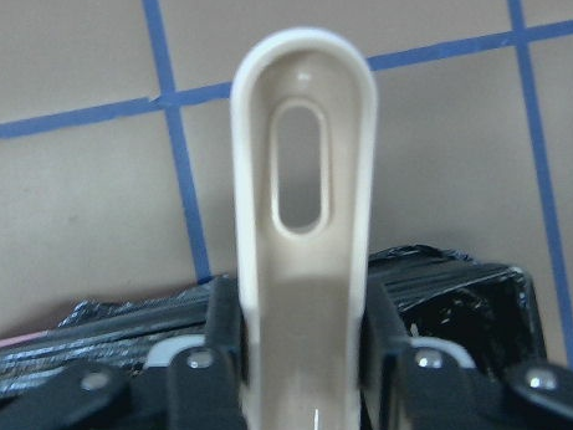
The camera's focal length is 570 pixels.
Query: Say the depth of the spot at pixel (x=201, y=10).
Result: 382 mm
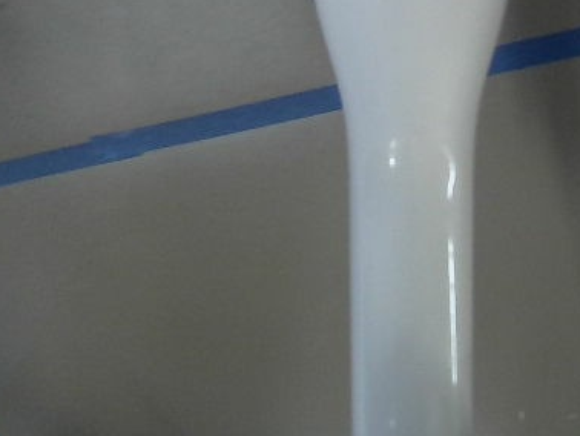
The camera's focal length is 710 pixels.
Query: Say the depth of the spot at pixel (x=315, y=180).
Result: 273 mm
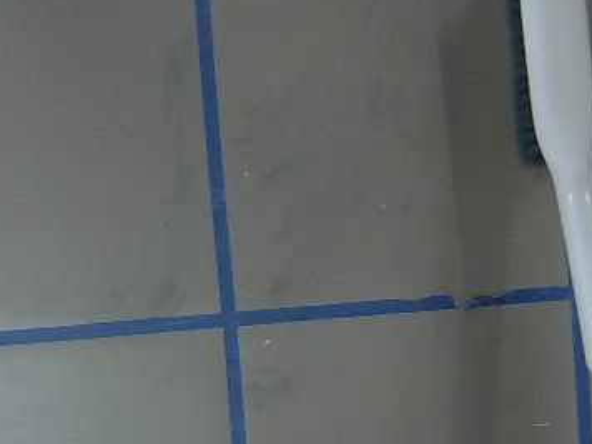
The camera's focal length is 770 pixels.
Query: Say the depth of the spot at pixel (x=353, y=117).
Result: 523 mm
